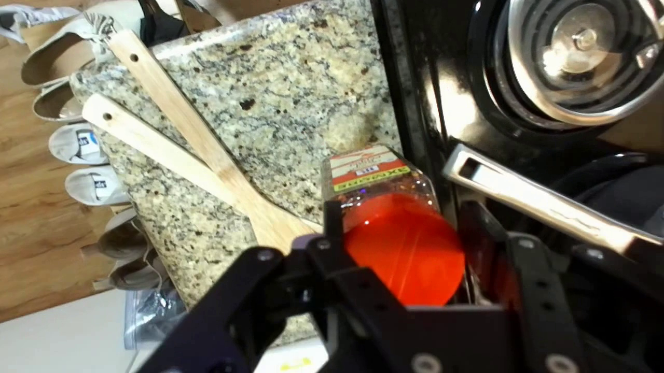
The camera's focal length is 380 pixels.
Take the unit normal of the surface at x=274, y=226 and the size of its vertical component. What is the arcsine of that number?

Around 87 degrees.

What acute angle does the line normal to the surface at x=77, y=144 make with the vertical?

Around 2 degrees.

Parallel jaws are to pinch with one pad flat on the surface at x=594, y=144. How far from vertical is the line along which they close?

Around 5 degrees.

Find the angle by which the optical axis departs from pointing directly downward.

Around 21 degrees.

